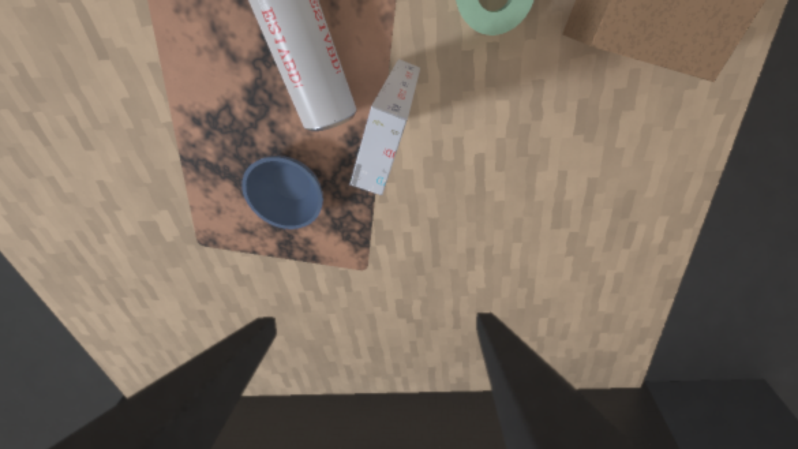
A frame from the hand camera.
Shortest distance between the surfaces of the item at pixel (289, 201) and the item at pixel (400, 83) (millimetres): 91
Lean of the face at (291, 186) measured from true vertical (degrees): 90
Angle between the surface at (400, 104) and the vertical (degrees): 0
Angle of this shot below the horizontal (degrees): 58
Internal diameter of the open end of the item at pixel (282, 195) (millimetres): 77
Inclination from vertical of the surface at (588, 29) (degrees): 0
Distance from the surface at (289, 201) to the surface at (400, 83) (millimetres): 223
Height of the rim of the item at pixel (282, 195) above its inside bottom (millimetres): 30
